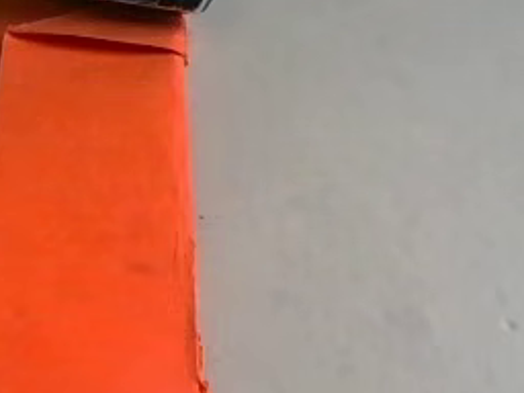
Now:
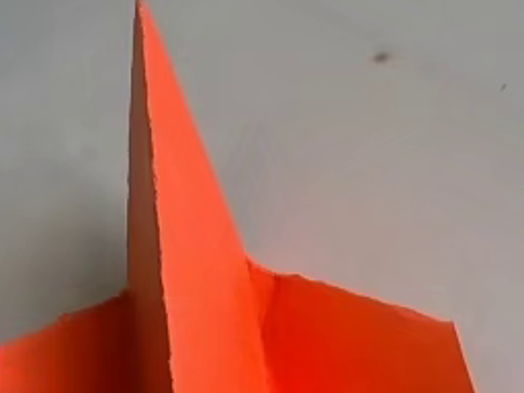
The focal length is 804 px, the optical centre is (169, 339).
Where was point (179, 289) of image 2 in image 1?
moved
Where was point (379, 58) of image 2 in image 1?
out of view
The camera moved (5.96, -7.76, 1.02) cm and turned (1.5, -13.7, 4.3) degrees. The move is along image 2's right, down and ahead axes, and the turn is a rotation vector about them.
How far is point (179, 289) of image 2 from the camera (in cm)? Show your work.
Same point in image 1: it moved, so can't triangulate
Depth ≈ 10.3 cm
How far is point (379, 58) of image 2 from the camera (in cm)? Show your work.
Same point in image 1: out of view, so can't triangulate
Depth ≈ 20.0 cm
